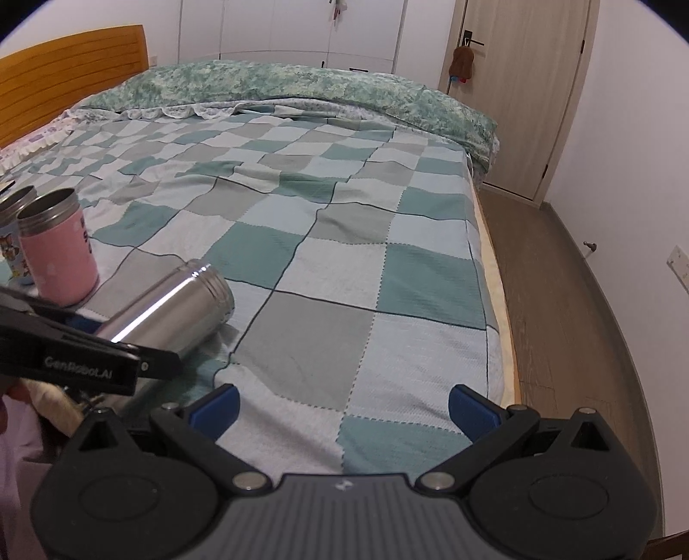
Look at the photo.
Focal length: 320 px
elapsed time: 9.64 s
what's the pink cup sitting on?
the checked bed cover
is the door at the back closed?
Yes, the door is closed.
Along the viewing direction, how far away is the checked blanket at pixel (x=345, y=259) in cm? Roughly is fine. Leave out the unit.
34
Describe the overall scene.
A bedroom with a bed covered in a green, grey and white checked spread, with several metal cups at the left side. A black gripper with blue pads is at the bottom edge, and another black device labelled GenRobot.AI comes in from the left. White cabinets and a closed wooden door are in the background.
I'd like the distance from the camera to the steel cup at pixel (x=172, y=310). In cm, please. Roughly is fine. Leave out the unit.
20
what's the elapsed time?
9.64 s
